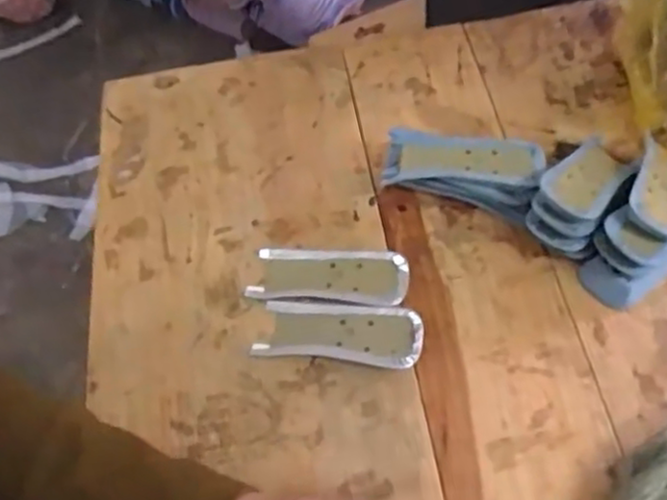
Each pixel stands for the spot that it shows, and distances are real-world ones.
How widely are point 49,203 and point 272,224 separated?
1.062 m

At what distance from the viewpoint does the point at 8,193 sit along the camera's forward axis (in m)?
1.493

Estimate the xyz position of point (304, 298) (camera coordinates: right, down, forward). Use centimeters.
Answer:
(-2.2, 3.6, 52.1)

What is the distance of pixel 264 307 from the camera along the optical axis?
1.720 feet

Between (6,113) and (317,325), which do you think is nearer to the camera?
(317,325)

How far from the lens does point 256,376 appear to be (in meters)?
0.502

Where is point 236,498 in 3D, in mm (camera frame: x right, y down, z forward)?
(-42, 108, 302)

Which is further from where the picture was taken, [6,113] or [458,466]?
[6,113]

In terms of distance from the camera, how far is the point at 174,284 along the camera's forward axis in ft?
1.784

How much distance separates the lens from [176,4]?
1.686 m

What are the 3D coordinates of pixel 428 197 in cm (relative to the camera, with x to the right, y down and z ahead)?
(7.8, -4.3, 57.0)

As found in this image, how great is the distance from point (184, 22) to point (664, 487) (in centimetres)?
159.3

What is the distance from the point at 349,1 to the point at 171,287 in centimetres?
124.0

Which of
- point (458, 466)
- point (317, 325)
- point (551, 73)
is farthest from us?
point (551, 73)

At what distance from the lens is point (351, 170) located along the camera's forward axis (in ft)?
1.941

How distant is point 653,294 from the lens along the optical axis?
1.677ft

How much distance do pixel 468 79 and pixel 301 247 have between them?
0.772 feet

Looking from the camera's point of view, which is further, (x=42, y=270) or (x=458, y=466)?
(x=42, y=270)

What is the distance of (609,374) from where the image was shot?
0.483 m

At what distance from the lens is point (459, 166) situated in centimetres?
52.9

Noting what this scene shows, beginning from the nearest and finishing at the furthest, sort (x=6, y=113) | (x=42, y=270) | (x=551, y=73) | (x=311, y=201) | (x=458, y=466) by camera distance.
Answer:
1. (x=458, y=466)
2. (x=311, y=201)
3. (x=551, y=73)
4. (x=42, y=270)
5. (x=6, y=113)

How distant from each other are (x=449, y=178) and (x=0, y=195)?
125.2cm

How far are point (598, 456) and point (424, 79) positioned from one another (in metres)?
0.357
